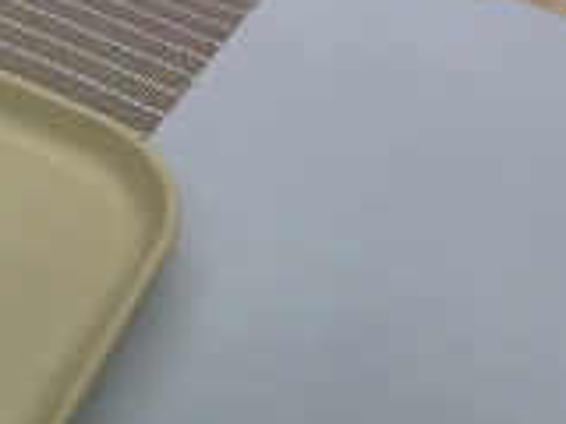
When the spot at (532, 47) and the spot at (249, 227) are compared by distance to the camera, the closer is the spot at (249, 227).
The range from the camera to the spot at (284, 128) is 241 mm.
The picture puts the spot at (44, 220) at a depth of 179 mm.
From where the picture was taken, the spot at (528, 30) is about 357 mm away.
